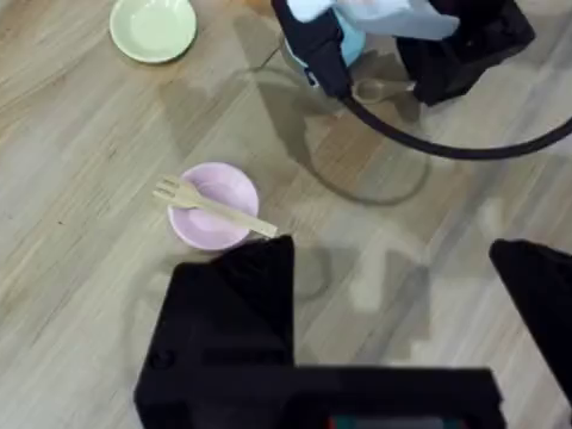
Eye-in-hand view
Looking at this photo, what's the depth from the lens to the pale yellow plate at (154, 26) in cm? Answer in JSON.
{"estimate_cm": 42.0}
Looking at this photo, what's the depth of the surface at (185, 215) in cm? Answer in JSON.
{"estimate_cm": 39.1}
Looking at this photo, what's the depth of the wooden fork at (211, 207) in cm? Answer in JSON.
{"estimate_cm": 38.2}
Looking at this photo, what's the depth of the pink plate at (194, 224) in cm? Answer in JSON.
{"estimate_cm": 38.9}
